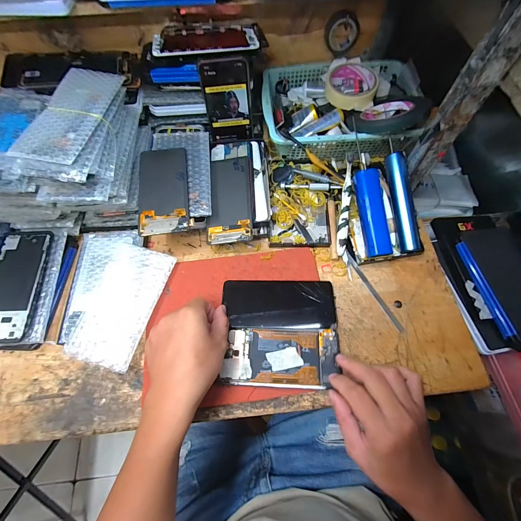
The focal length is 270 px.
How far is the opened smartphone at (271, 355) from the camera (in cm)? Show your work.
Opposite edges: (221, 367), (338, 369)
Real span parallel to the image plane ≈ 15.0 cm
Span in pixels = √((338 - 221)² + (369 - 367)²) = 117 px
Depth = focal length · real span / span in pixels = 270 · 15.0 / 117 = 34.6 cm
